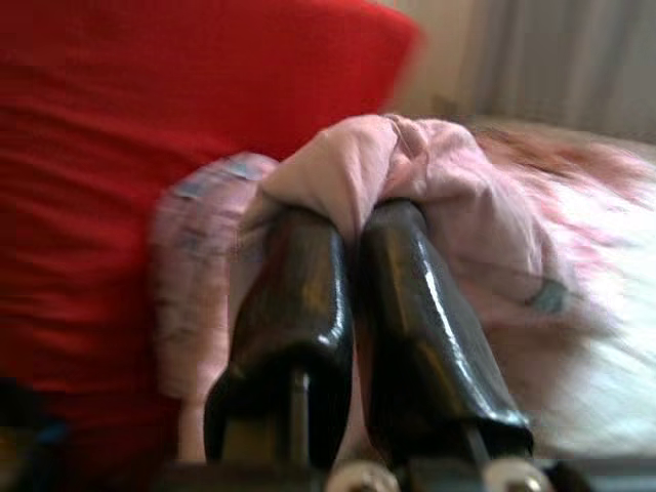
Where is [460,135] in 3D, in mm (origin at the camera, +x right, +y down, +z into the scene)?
(36, -27, 106)

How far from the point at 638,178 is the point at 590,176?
81 mm

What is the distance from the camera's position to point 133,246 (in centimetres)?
71.4

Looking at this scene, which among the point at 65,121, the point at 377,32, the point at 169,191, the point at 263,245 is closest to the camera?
the point at 263,245

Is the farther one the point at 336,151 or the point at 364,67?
the point at 364,67

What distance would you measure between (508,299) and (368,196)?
0.193ft

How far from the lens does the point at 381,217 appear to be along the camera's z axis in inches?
3.03

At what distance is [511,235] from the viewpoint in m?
0.105

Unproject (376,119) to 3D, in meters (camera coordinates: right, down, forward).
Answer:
(0.012, -0.028, 0.092)

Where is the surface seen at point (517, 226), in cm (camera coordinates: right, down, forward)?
(5.1, -0.4, 10.6)

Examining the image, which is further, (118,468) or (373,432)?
(118,468)

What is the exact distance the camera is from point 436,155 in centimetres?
9.7

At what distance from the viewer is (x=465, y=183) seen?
0.096m

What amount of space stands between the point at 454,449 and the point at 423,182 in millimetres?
54

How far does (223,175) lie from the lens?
72.9 centimetres

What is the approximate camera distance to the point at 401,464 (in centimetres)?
6.9

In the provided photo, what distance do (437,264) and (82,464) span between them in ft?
3.228

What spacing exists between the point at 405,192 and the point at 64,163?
0.584m

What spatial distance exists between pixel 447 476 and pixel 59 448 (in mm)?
953

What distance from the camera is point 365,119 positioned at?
90 mm

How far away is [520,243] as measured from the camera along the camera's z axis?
10.7 cm

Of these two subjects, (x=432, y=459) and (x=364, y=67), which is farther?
(x=364, y=67)

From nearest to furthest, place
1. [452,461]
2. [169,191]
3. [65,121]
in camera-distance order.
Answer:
[452,461], [65,121], [169,191]
